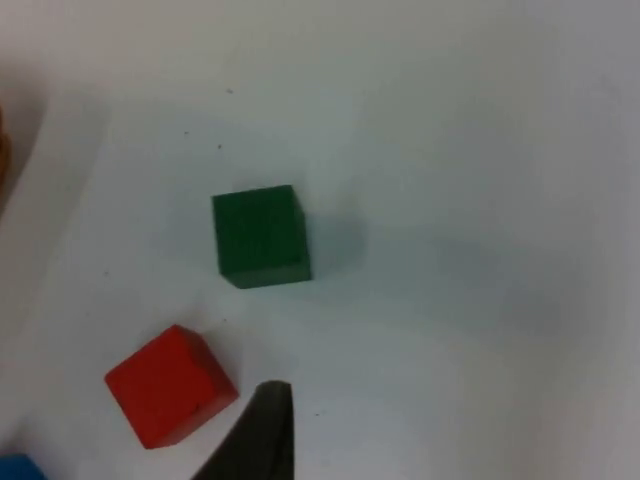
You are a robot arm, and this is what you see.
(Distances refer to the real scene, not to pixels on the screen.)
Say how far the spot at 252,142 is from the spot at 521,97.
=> Roughly 183 mm.
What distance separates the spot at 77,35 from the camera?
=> The depth is 459 mm.
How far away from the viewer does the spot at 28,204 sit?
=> 430 mm or so.
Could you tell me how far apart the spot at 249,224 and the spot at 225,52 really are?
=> About 159 mm apart.
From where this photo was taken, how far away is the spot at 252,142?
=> It's 422 mm away.
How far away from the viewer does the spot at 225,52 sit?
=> Maybe 442 mm.
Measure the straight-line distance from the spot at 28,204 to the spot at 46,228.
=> Straight line: 24 mm.
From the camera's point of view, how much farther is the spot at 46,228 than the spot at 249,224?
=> 72 mm, approximately.
